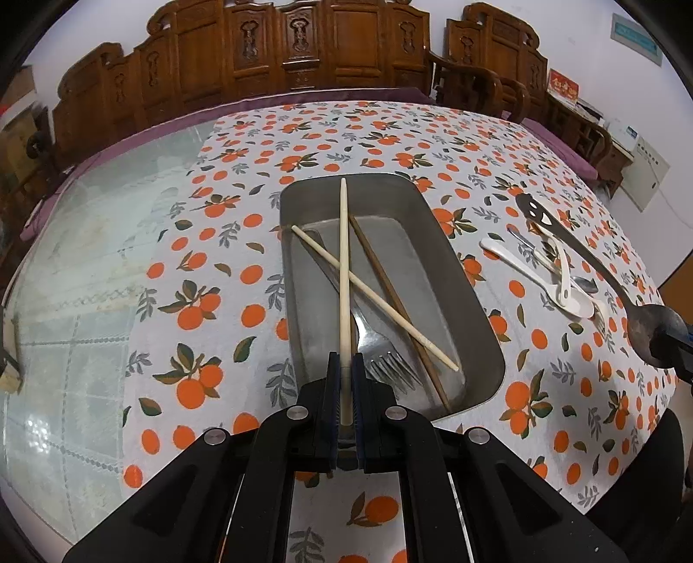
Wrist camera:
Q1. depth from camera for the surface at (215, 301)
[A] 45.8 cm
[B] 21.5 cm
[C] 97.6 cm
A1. [B] 21.5 cm

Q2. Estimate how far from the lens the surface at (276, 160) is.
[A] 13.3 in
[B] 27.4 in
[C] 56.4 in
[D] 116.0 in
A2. [A] 13.3 in

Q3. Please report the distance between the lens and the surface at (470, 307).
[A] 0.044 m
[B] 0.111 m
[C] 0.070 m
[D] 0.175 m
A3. [D] 0.175 m

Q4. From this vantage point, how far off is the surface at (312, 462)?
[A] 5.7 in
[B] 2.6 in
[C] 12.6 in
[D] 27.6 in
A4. [B] 2.6 in

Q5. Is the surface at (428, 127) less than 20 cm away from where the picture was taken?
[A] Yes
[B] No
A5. [B] No

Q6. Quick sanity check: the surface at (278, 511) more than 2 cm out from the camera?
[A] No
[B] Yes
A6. [B] Yes

